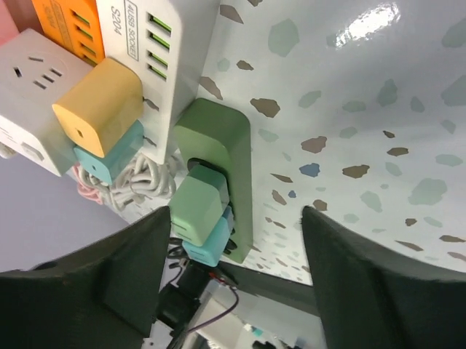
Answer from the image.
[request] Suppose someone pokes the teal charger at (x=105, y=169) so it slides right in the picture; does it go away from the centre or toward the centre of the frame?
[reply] toward the centre
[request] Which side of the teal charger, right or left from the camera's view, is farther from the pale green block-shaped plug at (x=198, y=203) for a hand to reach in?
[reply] left
